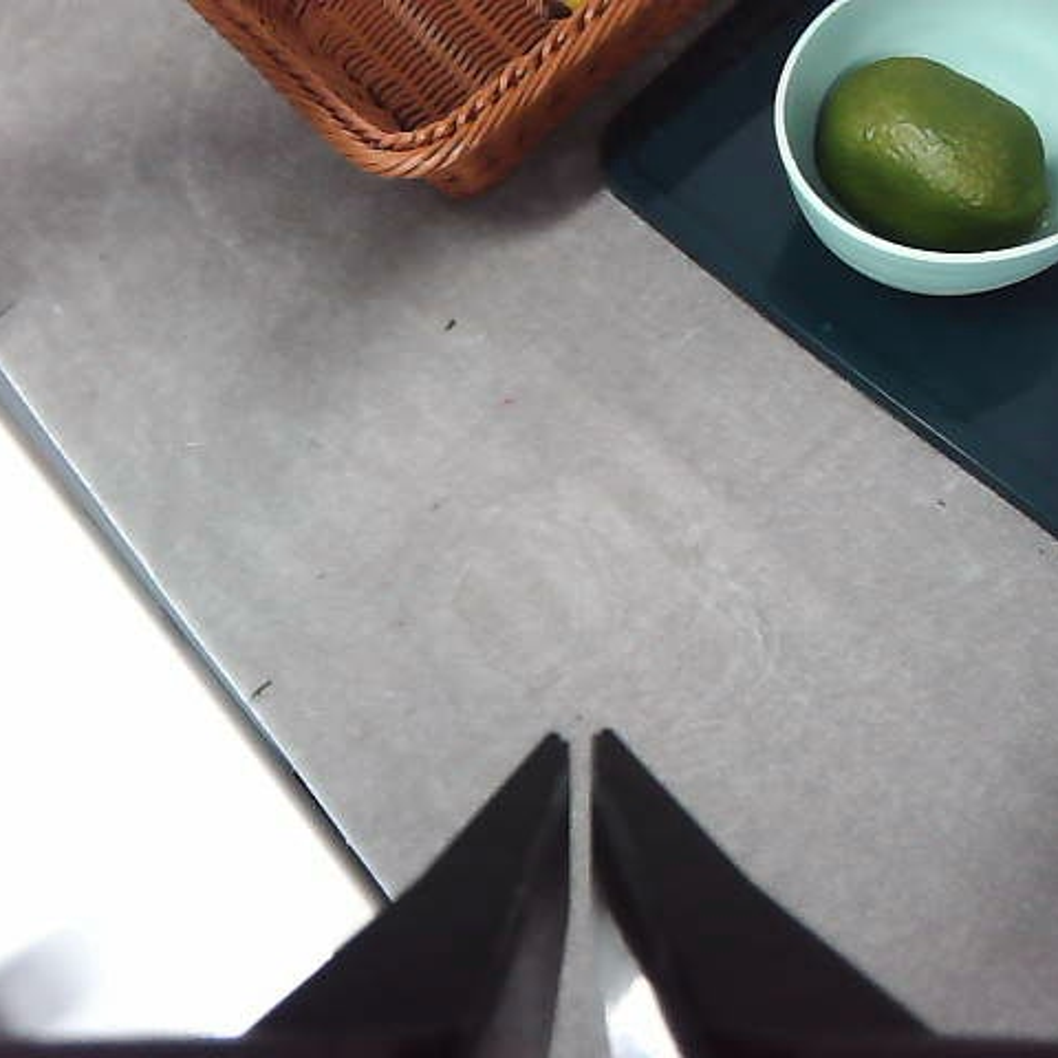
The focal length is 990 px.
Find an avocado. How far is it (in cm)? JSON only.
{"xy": [933, 150], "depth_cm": 32.6}
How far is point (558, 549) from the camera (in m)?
0.359
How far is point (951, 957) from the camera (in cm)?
29.5
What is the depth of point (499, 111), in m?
0.349
